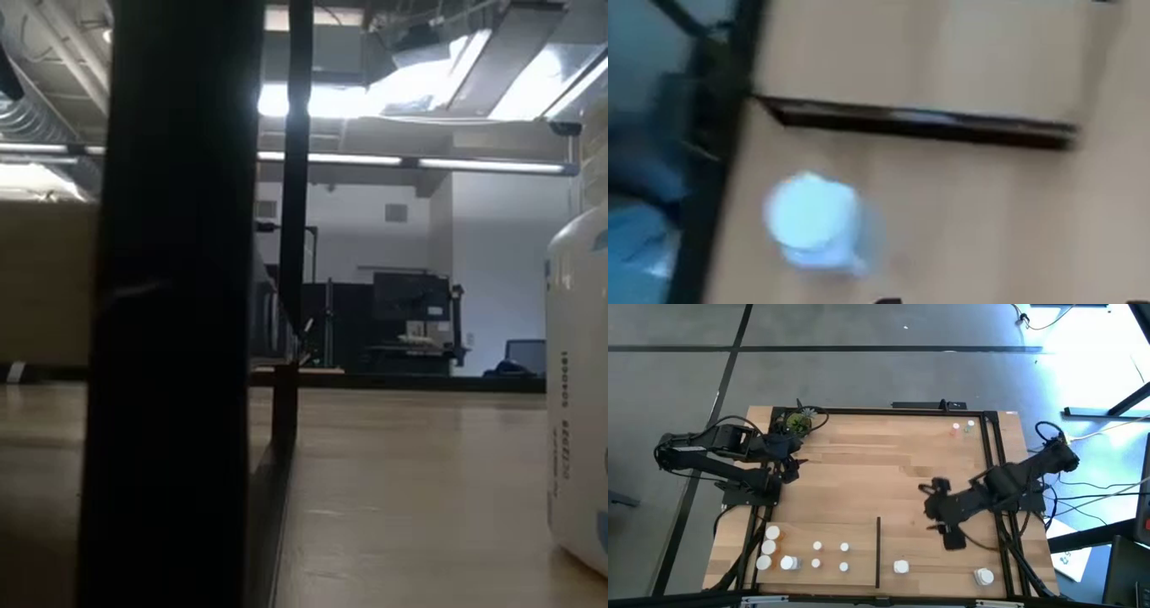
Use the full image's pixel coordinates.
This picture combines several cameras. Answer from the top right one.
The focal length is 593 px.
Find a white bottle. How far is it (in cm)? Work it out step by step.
Location: (812, 218)
Edges: (815, 172), (815, 270)
Span in the image = 270 - 172 = 98 px
Physical span ≈ 5.2 cm
Distance = focal length × physical span / span in the image = 593 × 5.2 / 98 = 31.5 cm
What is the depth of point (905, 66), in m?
0.36
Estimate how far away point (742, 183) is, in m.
0.40
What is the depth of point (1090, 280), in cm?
37.1
